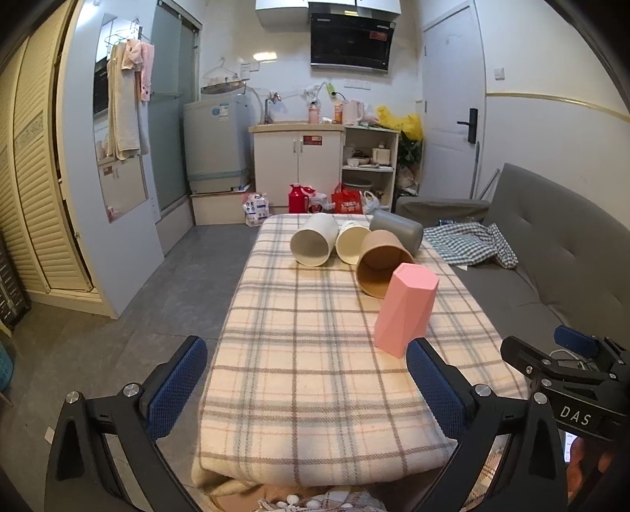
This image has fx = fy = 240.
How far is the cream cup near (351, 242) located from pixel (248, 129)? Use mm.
roughly 1704 millimetres
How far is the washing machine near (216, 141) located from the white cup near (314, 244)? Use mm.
roughly 1647 millimetres
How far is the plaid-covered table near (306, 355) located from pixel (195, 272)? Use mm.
roughly 1253 millimetres
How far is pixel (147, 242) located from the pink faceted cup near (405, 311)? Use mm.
roughly 1494 millimetres
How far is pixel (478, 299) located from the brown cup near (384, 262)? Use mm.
roughly 502 millimetres
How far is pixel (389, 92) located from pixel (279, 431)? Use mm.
roughly 2549 millimetres
